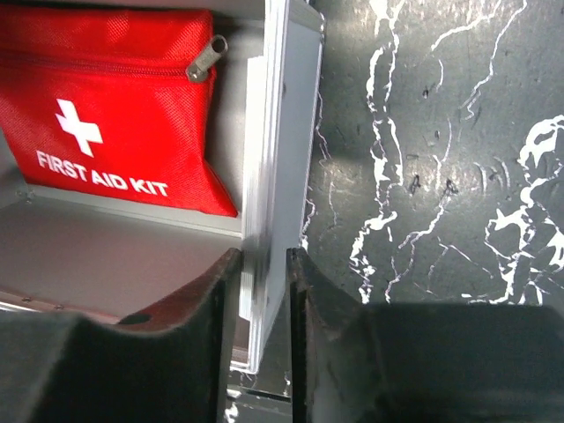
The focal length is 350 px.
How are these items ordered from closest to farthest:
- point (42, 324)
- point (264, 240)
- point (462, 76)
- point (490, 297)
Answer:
point (42, 324) → point (264, 240) → point (462, 76) → point (490, 297)

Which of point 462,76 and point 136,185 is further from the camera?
point 136,185

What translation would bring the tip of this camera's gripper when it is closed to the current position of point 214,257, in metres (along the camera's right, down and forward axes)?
(-0.041, 0.014, 0.099)

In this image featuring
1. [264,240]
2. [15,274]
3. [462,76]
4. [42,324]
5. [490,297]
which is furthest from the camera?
[490,297]

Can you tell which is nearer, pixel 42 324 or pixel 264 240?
pixel 42 324

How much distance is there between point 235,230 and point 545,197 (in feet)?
0.672

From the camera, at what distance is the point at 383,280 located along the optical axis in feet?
0.862

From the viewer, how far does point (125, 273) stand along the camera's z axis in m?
0.227

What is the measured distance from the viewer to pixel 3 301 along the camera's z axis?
0.199m

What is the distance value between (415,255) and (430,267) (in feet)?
0.048

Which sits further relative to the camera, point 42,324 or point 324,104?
point 324,104

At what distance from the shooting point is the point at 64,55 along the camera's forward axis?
0.623 feet

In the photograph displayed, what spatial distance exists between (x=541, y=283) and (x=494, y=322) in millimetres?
258

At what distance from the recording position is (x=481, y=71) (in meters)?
0.193

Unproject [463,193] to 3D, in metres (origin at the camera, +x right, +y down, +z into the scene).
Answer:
(0.117, -0.014, 0.223)

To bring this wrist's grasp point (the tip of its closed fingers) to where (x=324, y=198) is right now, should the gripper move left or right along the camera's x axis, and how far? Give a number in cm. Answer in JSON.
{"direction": "right", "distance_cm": 3.8}

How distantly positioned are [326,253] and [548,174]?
0.150 m

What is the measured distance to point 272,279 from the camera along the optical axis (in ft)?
0.553

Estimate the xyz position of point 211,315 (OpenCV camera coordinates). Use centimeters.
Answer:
(-1.7, 2.4, 8.2)

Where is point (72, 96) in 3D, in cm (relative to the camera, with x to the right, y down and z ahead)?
(-12.3, -6.9, 20.1)

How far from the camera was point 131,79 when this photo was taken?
18.7cm

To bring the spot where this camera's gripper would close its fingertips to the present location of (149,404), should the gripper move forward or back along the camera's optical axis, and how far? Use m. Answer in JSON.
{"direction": "back", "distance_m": 0.099}

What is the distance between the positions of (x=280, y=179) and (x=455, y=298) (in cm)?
17.8

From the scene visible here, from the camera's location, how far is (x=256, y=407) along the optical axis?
36.1cm

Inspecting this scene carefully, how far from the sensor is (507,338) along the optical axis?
0.033 metres

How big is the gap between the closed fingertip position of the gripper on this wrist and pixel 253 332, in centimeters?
4.0

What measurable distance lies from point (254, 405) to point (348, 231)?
23.0 cm
